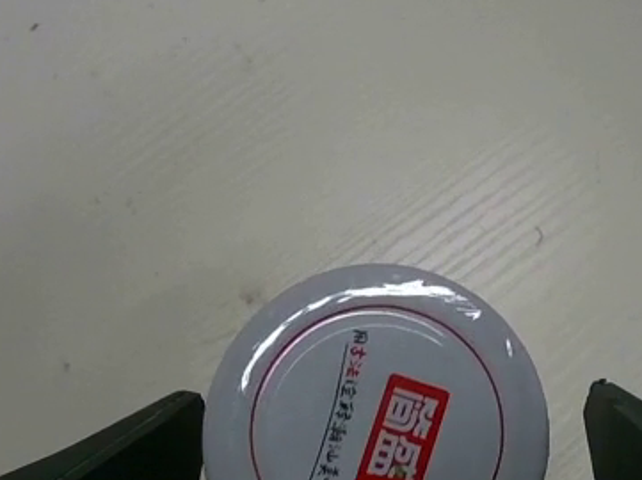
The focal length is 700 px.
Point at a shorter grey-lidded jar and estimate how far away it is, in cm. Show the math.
Location: (376, 415)
Endpoints: (205, 439), (546, 439)
Size in the image = 546 - 205 = 341 px
True size: about 5.9 cm
Distance = focal length * true size / size in the image = 700 * 5.9 / 341 = 12.1 cm
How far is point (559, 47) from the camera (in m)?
0.243
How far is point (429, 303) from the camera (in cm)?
12.7
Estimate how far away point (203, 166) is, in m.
0.229
